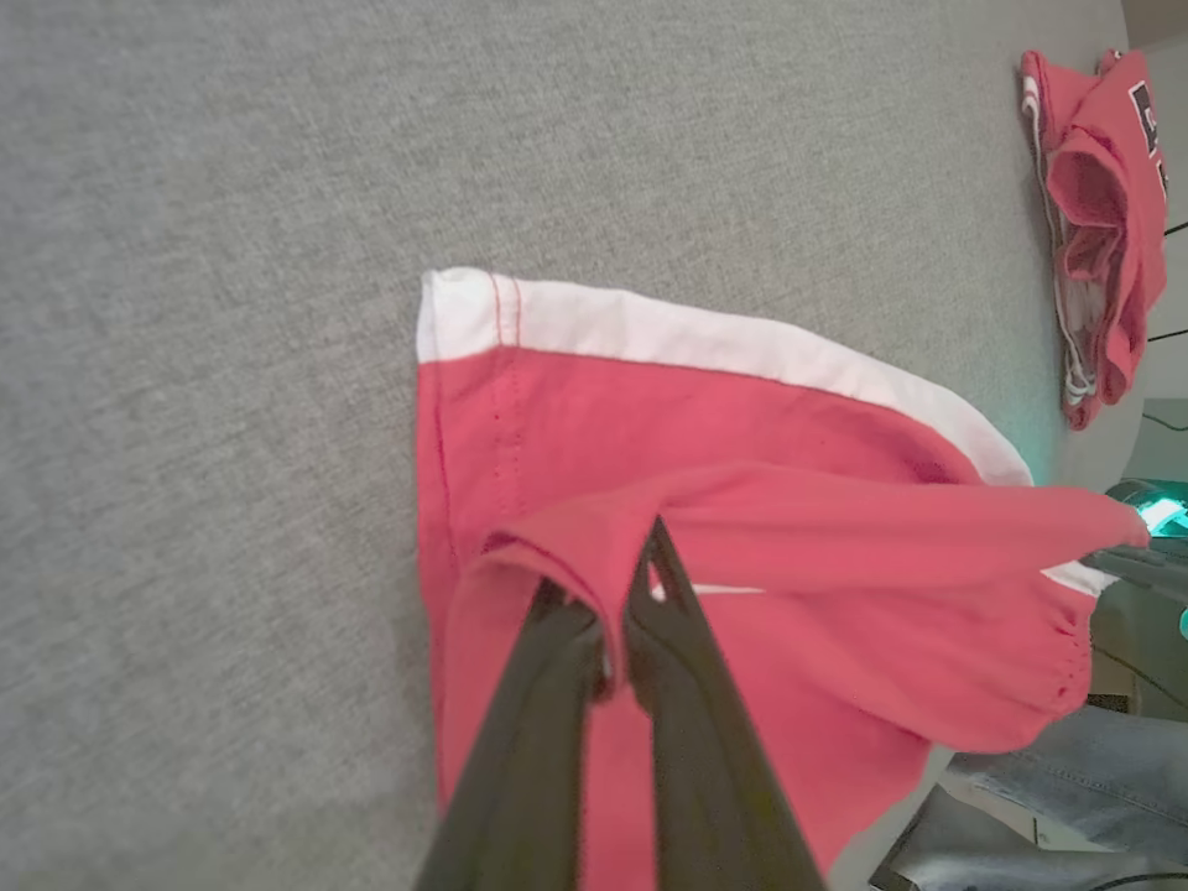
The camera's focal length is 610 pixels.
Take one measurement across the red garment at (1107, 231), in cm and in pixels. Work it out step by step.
Actual size ≈ 17.0 cm
Endpoints: (1087, 76), (1128, 389)
Size in pixels = sqrt((1128 - 1087)^2 + (389 - 76)^2) = 316 px
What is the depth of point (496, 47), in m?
0.137
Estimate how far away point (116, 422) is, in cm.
10.0
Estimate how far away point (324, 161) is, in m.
0.117
